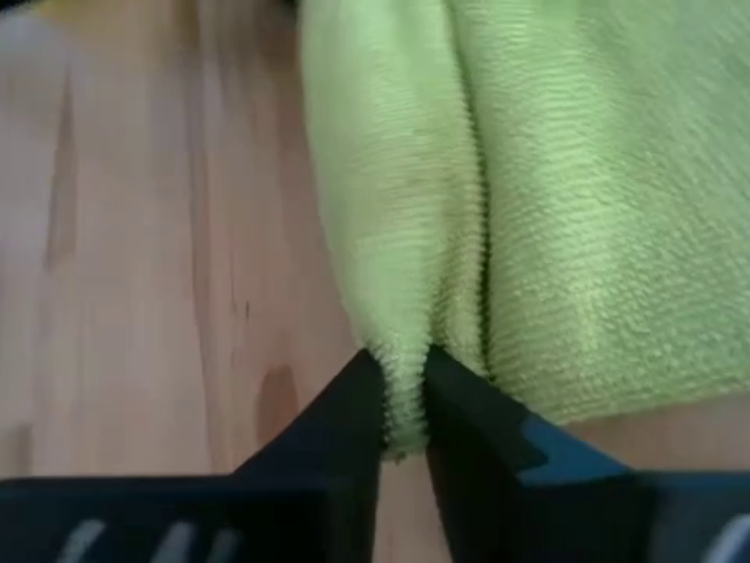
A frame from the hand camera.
gripper tip distance to the lime-green microfiber towel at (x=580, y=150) = 0.056 metres
